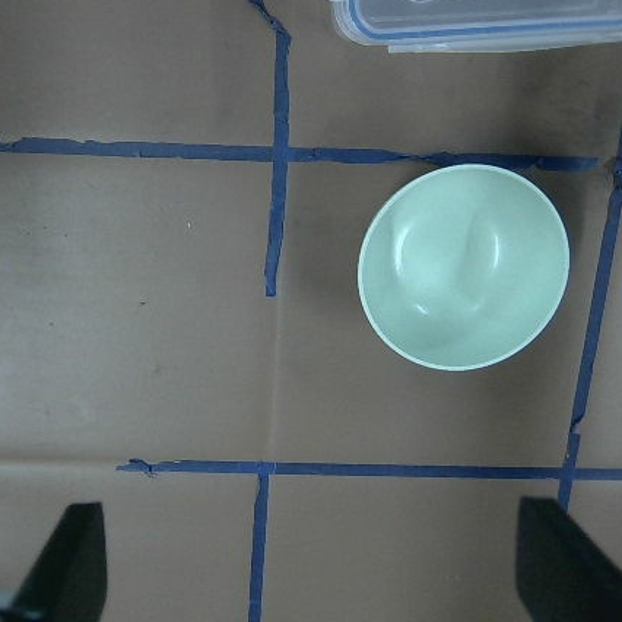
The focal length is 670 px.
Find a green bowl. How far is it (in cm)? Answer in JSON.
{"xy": [463, 263], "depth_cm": 47.9}
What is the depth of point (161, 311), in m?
0.485
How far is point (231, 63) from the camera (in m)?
0.444
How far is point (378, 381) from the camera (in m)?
0.504
